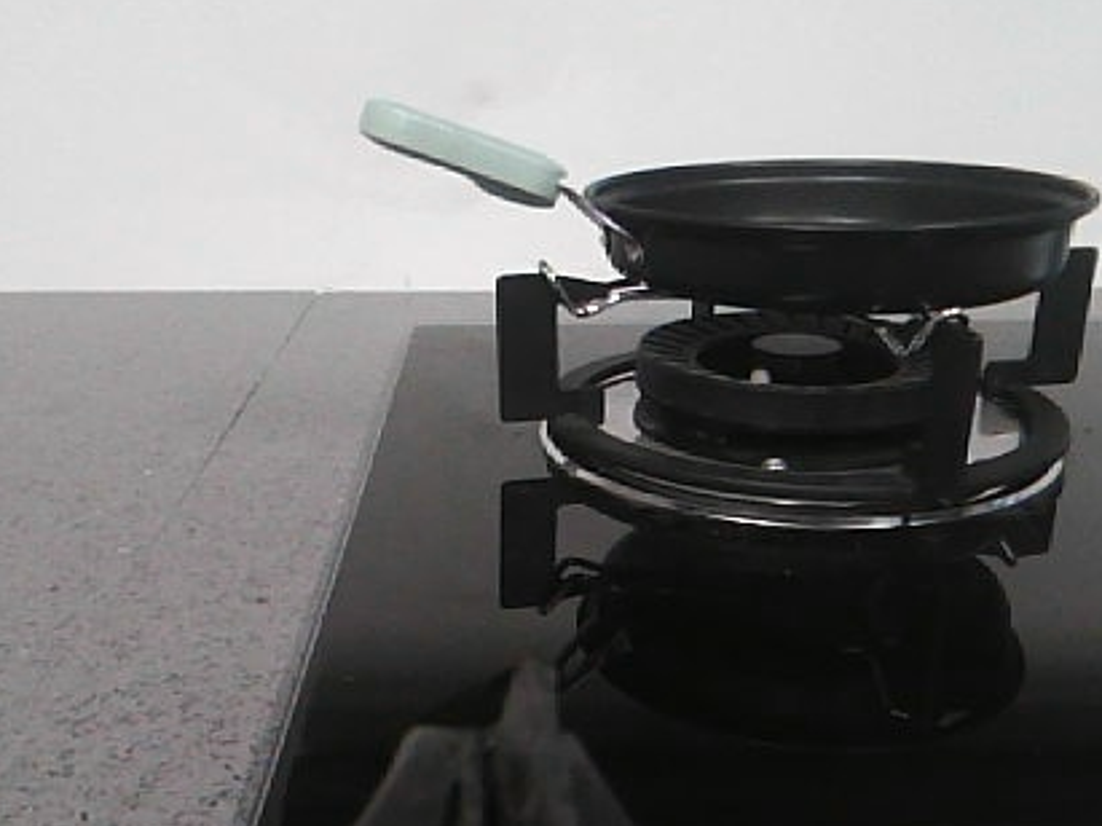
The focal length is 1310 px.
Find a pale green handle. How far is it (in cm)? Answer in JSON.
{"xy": [508, 170], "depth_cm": 39.5}
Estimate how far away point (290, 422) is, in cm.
51.3
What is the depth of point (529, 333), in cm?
43.6
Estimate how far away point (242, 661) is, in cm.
33.0
